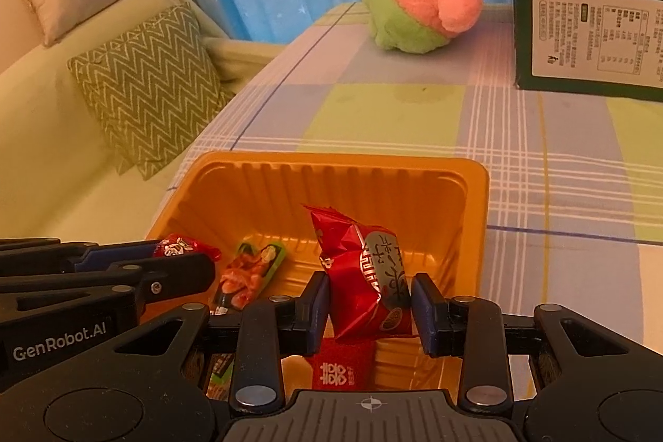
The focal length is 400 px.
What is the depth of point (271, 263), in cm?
26.9
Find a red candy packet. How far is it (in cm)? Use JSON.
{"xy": [174, 245], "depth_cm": 17.0}
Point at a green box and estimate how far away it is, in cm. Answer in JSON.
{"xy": [621, 24], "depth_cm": 28.6}
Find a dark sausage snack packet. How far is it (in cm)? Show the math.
Location: (361, 257)
Opposite edges: (351, 219), (376, 338)
Apparent size = sqrt((376 - 351)^2 + (338 - 219)^2) = 122 px
Physical size ≈ 4.4 cm
Depth = focal length * physical size / apparent size = 400 * 4.4 / 122 = 14.4 cm
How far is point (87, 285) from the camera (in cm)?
9.9
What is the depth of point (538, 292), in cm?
23.2
